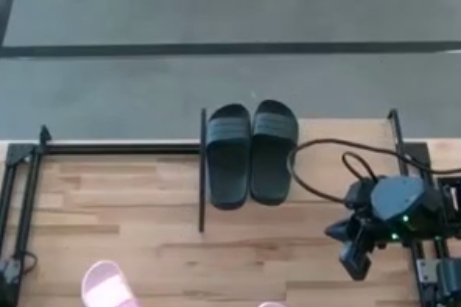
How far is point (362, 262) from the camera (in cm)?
73.1
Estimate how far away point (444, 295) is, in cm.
91.4
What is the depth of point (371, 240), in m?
0.764
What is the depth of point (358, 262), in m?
0.726
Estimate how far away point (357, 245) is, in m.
0.733
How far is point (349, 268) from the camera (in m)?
0.734
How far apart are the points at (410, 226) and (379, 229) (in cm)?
7.5
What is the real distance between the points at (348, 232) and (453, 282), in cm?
28.0
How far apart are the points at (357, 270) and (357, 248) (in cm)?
3.2
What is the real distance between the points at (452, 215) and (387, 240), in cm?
11.9
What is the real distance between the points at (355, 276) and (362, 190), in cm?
12.8
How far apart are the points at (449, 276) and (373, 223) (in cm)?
28.2
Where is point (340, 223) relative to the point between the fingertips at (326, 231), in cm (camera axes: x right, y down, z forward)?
1.7, -1.4, -2.6
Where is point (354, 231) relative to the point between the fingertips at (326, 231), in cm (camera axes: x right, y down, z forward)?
2.7, -0.2, -7.1
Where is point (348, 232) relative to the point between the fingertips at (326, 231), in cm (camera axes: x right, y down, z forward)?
1.5, 0.0, -7.8
